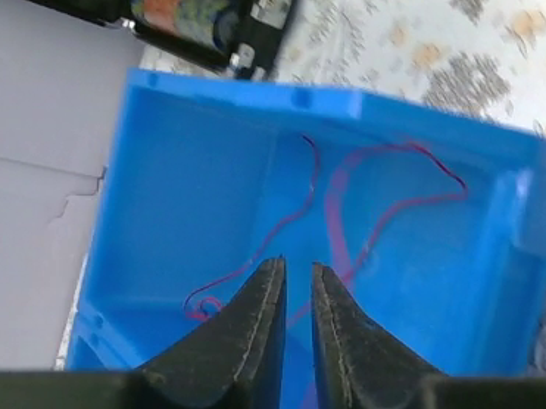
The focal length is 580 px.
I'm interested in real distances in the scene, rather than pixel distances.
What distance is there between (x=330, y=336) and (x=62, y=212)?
0.606 m

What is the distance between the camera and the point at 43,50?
1.925 ft

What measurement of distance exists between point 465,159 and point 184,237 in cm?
21.0

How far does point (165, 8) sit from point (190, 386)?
0.453 metres

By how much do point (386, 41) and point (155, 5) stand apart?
9.48 inches

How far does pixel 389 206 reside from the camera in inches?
12.49

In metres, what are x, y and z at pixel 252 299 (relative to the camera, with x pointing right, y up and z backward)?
(-0.004, -0.018, -0.113)

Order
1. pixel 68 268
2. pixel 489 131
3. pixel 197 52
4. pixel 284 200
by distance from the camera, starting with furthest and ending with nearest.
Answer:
1. pixel 68 268
2. pixel 197 52
3. pixel 284 200
4. pixel 489 131

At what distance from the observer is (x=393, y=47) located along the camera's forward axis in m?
0.335

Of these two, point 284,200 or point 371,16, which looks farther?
point 284,200

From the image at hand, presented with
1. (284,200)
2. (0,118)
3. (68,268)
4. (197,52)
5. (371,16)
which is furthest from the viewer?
(68,268)

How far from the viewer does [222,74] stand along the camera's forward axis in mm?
421

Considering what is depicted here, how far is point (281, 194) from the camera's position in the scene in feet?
1.292

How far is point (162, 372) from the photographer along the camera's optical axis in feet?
0.255

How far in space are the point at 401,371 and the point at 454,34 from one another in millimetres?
263

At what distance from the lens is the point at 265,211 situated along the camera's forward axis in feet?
1.328

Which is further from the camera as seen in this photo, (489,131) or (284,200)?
(284,200)

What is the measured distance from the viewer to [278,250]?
0.387 metres

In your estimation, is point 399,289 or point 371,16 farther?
point 371,16

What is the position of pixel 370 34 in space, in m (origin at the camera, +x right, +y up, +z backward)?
(0.060, 0.104, -0.352)

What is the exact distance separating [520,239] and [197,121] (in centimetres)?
22.7

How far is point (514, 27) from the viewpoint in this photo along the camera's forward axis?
0.274 m

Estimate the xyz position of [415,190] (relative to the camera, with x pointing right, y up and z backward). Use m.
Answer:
(0.076, 0.007, -0.304)
